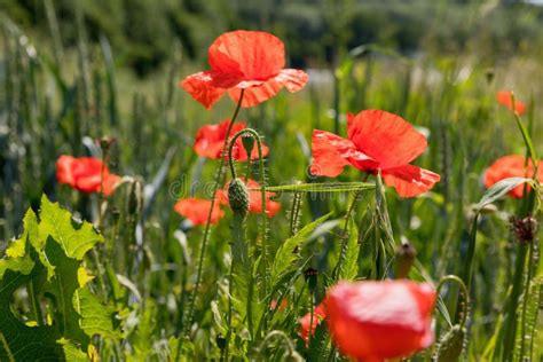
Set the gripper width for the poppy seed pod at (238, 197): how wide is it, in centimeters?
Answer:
1.0 centimeters
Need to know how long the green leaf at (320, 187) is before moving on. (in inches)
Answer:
2.5 inches
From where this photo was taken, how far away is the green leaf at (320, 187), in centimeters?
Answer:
57.0 centimeters
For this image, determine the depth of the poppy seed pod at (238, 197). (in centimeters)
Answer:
59.6 centimeters
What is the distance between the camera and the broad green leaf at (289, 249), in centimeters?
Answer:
60.7 centimeters
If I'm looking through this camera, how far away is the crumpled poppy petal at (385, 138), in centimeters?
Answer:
63.3 centimeters
